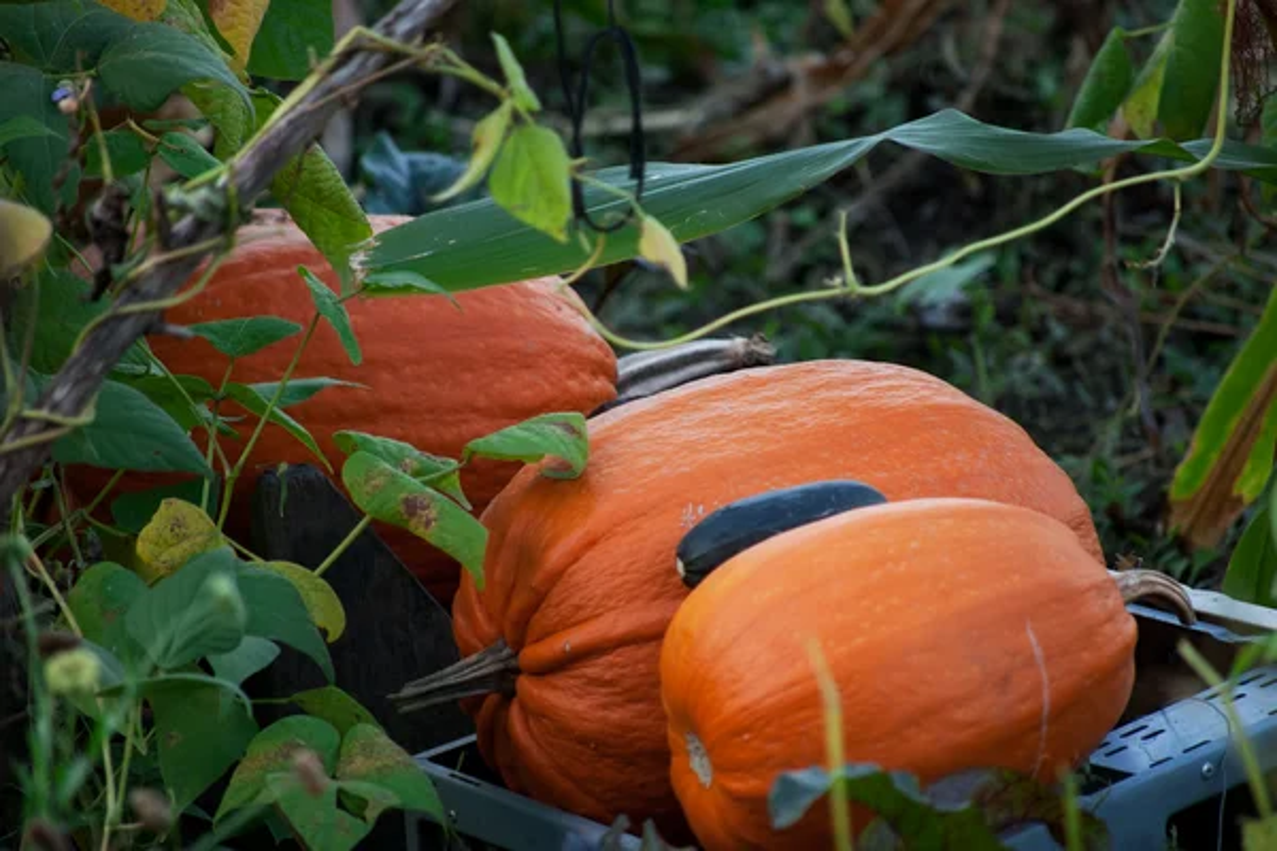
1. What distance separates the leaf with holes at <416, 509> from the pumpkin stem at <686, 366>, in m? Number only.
0.43
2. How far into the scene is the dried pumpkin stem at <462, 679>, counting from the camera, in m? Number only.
1.49
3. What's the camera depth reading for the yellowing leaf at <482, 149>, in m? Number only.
1.23
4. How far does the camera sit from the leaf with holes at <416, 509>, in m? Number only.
1.45
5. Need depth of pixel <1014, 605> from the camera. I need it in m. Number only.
1.33
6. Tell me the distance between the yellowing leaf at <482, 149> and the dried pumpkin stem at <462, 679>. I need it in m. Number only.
0.37
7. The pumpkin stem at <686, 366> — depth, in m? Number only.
1.84
